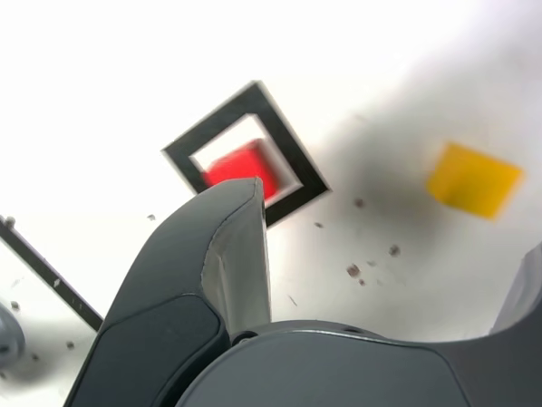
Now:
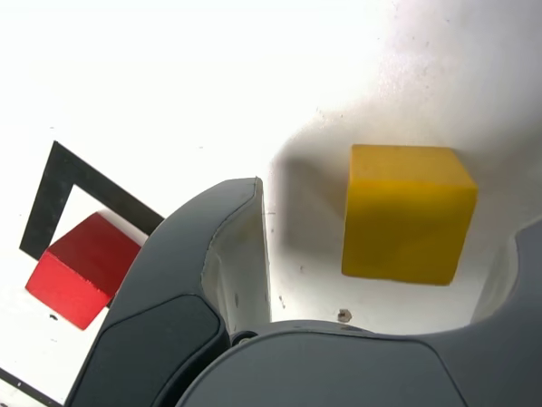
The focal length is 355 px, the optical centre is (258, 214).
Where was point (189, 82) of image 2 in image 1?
[376, 75]
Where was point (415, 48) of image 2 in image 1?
[499, 101]
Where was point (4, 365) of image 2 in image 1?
[54, 260]
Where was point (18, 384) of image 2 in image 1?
[54, 283]
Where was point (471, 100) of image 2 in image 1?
[513, 135]
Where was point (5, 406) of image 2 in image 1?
[16, 306]
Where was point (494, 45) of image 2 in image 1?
[532, 112]
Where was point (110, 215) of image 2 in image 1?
[265, 142]
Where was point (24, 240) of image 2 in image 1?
[171, 145]
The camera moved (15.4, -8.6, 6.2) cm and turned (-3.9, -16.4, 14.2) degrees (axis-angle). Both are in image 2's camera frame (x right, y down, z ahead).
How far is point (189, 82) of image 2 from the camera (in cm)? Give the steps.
Same point in image 1: (376, 75)
Lens distortion: small
Corrected for the turn = (376, 75) rotated by (3.9, 16.4, -14.2) degrees = (459, -19)
Parallax in x = 459 − 189 = 270 px
Pixels from centre = 459 − 258 = 201 px
Depth = (focal length × move right − pixels from centre × move ahead) / parallax = (355 × 15.4 − 201 × 6.2) / 270 = (5467 − 1246.2) / 270 = 4220.8 / 270 = 15.6 cm
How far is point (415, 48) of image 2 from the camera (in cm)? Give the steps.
Same point in image 1: (499, 101)
Lens distortion: small
Corrected for the turn = (499, 101) rotated by (3.9, 16.4, -14.2) degrees = (646, -54)
Parallax in x = 646 − 415 = 231 px
Pixels from centre = 646 − 258 = 388 px
Depth = (focal length × move right − pixels from centre × move ahead) / parallax = (355 × 15.4 − 388 × 6.2) / 231 = (5467 − 2405.6) / 231 = 3061.4 / 231 = 13.3 cm
